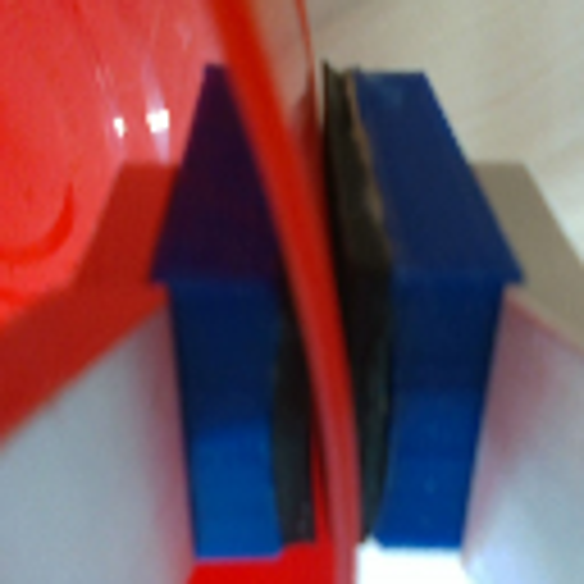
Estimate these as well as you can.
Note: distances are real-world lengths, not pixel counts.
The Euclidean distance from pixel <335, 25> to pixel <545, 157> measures 2 in.
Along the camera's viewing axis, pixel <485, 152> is 5 in out.
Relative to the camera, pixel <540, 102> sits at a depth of 5 in.
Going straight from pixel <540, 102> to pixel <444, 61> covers 1 in.
